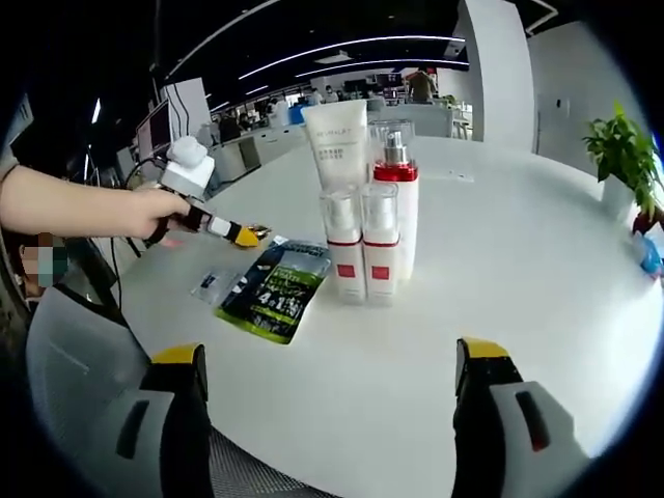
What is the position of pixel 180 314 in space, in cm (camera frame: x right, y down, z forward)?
(-21.2, 9.4, 24.4)

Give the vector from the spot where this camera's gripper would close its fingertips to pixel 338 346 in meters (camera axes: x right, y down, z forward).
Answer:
(-0.004, 0.035, 0.059)

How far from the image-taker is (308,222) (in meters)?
0.38

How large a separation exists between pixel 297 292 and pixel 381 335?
107 mm

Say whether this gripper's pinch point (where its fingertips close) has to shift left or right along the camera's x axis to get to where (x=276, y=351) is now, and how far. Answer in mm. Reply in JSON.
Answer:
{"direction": "left", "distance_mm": 64}

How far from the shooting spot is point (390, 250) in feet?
0.54

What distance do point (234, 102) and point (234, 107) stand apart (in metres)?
0.14

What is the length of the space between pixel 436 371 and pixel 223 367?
20.1 centimetres

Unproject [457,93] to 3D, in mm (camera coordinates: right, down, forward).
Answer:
(2782, -3391, 3296)

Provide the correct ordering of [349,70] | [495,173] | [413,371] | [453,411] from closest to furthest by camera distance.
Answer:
[453,411] < [413,371] < [495,173] < [349,70]

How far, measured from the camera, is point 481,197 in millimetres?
356

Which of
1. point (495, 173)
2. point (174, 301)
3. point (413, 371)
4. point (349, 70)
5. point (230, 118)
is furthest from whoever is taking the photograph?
point (349, 70)

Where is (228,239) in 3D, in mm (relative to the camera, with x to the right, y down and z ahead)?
(-148, -13, 294)

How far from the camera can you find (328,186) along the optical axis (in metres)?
0.20

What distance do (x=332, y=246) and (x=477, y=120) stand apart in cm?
285.3

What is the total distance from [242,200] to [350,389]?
515mm

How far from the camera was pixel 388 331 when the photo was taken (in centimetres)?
18.9

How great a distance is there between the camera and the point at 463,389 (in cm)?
6.6

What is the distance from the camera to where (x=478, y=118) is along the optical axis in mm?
1787

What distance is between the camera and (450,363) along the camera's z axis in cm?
14.8

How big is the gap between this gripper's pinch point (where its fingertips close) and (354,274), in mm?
71

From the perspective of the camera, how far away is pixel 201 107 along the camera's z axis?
313.1 cm

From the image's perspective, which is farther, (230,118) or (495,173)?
(230,118)

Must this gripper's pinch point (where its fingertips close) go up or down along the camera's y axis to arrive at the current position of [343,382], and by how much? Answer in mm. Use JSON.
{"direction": "down", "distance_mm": 57}

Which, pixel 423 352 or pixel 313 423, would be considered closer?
pixel 313 423

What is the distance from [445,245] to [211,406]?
0.34 m
